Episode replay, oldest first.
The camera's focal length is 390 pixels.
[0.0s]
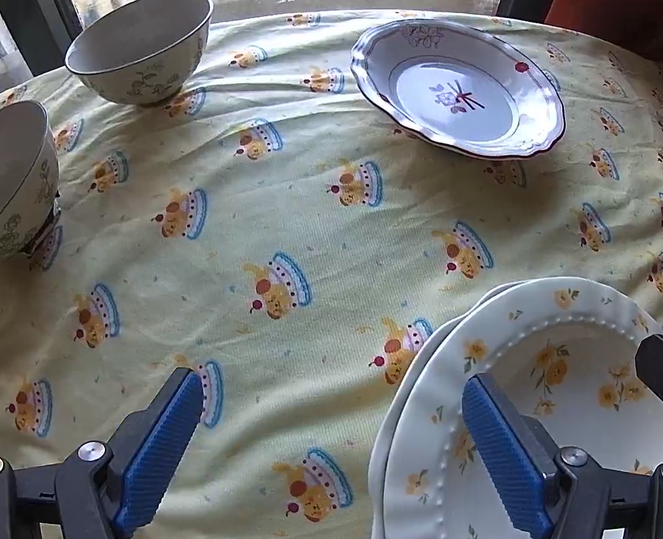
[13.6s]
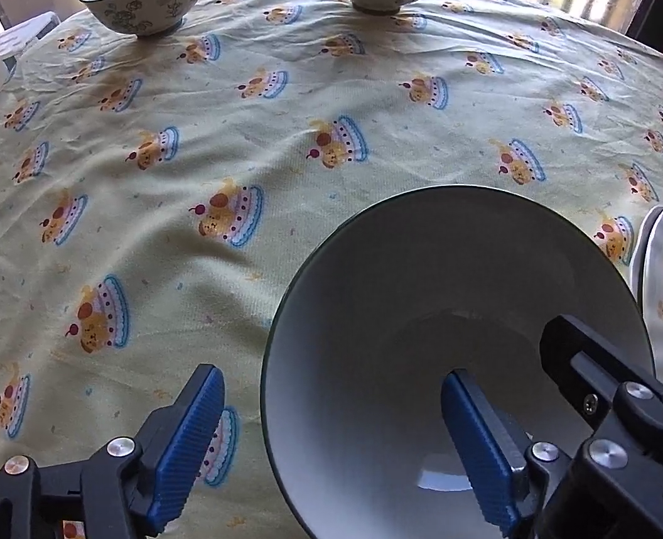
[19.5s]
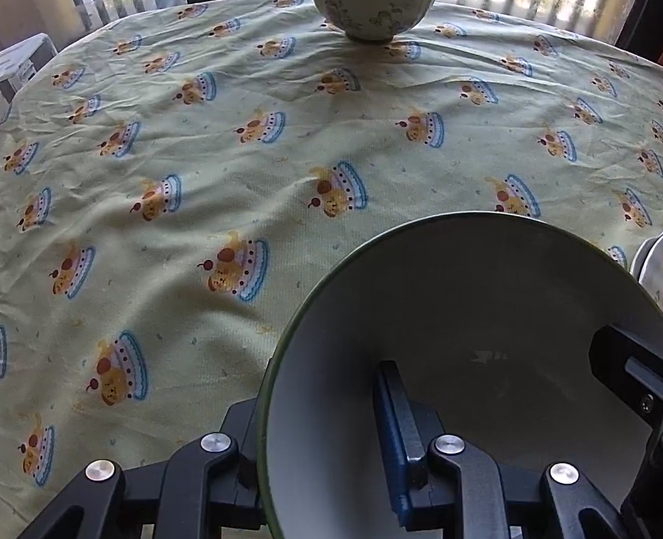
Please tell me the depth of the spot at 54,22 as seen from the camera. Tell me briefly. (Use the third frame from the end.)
Around 14.4 in.

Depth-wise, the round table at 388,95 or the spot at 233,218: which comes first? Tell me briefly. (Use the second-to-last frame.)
It looks like the spot at 233,218 is nearer.

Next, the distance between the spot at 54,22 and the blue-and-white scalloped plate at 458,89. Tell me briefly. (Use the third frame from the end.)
Somewhere around 22.0 in.

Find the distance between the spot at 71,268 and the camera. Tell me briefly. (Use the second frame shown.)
Depth: 7.2 in.

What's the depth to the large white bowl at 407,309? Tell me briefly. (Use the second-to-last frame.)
Approximately 5.0 in.

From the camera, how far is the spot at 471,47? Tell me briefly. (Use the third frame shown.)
Somewhere near 12.7 in.

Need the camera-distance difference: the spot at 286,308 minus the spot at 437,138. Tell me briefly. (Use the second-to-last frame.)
Roughly -5.0 in.

